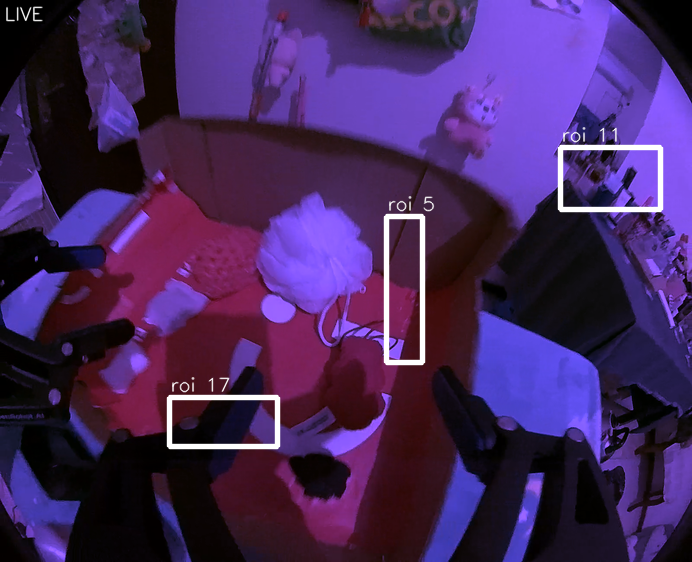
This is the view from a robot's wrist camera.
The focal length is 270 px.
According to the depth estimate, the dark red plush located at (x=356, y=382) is 189 mm from the camera.
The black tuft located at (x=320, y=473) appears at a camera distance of 144 mm.
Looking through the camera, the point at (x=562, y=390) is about 240 mm away.
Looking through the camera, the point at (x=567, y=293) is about 590 mm away.
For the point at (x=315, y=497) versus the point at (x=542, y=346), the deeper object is the point at (x=542, y=346).
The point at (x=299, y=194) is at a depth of 229 mm.
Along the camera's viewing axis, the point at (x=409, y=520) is 125 mm out.
